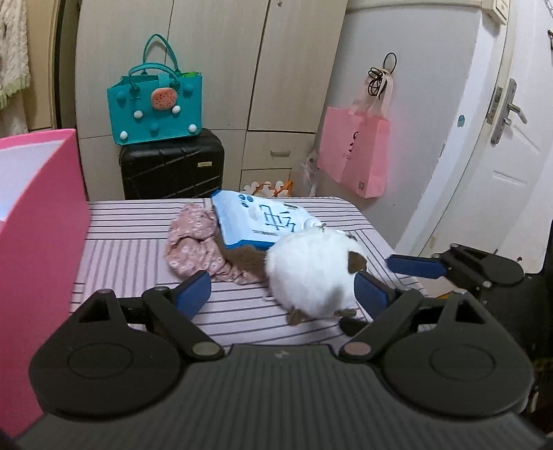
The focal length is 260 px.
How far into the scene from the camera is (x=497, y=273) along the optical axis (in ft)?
0.494

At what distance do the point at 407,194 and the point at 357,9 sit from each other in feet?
2.727

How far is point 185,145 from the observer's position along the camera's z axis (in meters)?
0.773

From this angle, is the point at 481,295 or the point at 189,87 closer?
the point at 481,295

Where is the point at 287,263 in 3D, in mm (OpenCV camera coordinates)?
(5, 37, 190)

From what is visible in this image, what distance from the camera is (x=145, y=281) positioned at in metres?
0.204

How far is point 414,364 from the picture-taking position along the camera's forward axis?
47 millimetres

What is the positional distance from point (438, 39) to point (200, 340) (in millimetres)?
857

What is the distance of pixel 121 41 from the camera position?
0.614 metres

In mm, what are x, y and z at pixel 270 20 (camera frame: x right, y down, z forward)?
(-35, -731, 780)

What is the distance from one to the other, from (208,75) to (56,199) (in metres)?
0.850

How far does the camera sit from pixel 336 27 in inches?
34.64

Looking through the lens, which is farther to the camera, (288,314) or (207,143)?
(207,143)

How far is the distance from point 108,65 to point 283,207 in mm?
856

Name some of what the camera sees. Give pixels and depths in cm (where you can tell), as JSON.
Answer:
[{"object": "round white plush toy", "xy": [311, 270], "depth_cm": 18.5}, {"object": "teal bag", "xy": [156, 107], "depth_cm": 65.5}, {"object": "crumpled pink floral cloth", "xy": [194, 246], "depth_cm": 20.8}, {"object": "pink open box", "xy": [38, 222]}, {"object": "black suitcase", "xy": [173, 166], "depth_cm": 76.0}, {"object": "blue-and-white soft pack", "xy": [256, 218], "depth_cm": 25.4}]

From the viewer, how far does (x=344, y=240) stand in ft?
0.673

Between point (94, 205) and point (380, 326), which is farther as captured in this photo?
point (94, 205)

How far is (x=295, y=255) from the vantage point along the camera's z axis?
19.1 centimetres
